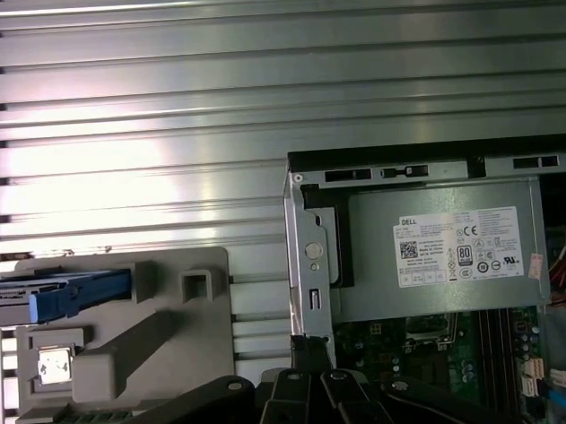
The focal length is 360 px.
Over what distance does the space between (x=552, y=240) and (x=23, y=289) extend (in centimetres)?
44.1

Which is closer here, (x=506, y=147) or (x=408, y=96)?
(x=506, y=147)

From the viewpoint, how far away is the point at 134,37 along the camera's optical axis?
383mm

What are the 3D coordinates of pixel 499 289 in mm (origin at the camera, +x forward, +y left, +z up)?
(213, -131, -48)

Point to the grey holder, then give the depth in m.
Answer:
(163, 351), 0.358 m

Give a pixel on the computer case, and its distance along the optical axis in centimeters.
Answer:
(311,257), 19.9 centimeters

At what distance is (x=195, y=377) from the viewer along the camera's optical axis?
357 millimetres

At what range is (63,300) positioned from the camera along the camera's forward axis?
22.3cm

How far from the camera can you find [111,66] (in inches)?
15.01

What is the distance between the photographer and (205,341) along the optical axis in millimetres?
360

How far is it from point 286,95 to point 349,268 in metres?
0.242

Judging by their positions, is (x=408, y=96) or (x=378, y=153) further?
(x=408, y=96)

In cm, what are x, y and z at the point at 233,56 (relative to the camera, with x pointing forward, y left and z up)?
(38.4, 5.3, 16.7)

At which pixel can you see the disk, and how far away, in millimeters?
(65, 294), 226 millimeters

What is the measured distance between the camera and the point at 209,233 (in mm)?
372

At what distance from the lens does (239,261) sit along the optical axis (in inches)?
14.57

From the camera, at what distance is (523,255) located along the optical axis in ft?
0.701

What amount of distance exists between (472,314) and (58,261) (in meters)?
0.426

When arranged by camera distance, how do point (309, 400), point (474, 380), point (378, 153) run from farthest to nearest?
1. point (474, 380)
2. point (378, 153)
3. point (309, 400)

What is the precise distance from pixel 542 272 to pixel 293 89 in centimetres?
28.1
